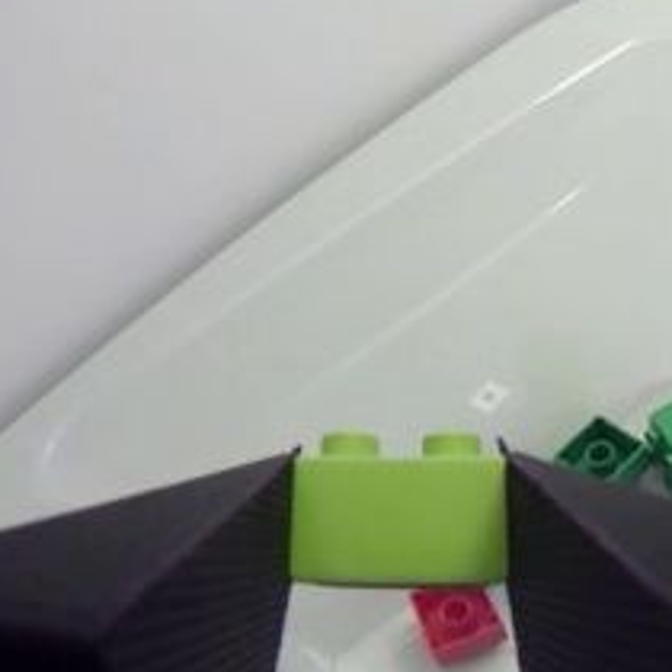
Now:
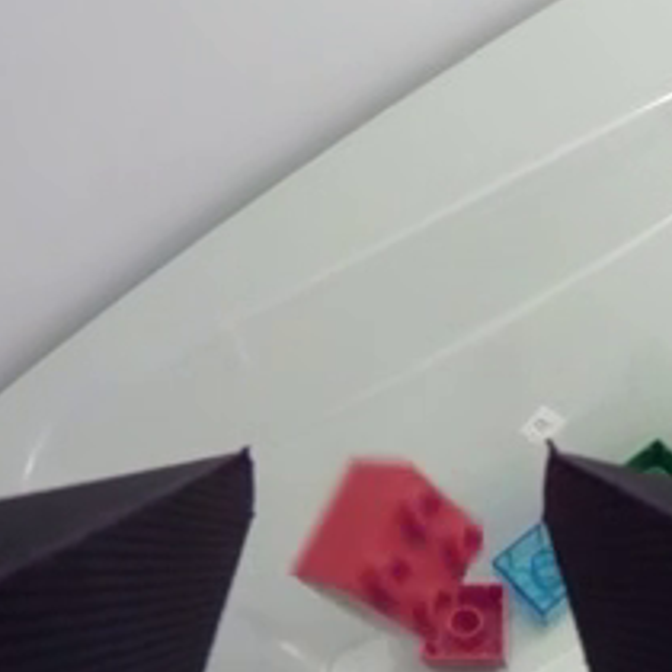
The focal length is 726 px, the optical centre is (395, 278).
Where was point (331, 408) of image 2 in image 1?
[306, 397]
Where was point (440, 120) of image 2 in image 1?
[400, 152]
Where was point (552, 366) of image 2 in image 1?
[497, 346]
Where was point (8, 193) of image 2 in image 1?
[20, 230]
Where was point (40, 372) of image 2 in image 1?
[52, 392]
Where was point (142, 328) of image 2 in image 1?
[142, 347]
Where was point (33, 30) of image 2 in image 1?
[37, 87]
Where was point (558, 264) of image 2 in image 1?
[503, 262]
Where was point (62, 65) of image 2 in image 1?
[63, 117]
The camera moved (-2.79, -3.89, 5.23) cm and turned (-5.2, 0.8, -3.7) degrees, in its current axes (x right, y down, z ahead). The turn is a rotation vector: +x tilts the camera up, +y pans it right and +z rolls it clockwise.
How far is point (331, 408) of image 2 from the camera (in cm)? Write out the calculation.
Match in image 1: (306, 397)
Lens distortion: small
Corrected for the turn = (306, 397) rotated by (5.2, -0.8, 3.7) degrees = (291, 324)
Parallax in y = 324 - 408 = -84 px
Pixels from centre = 324 - 278 = 46 px
Depth = (focal length × move down - pixels from centre × move ahead) / parallax = (726 × (-3.89) - 46 × 5.23) / (-84) = (-2824.14 - 240.58) / (-84) = -3064.72 / (-84) = 36.5 cm
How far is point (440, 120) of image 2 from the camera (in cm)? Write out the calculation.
Match in image 1: (400, 152)
Lens distortion: small
Corrected for the turn = (400, 152) rotated by (5.2, -0.8, 3.7) degrees = (400, 83)
Parallax in x = 400 - 440 = -40 px
Pixels from centre = 400 - 395 = 5 px
Depth = (focal length × move right - pixels from centre × move ahead) / parallax = (726 × (-2.79) - 5 × 5.23) / (-40) = (-2025.54 - 26.15) / (-40) = -2051.69 / (-40) = 51.3 cm
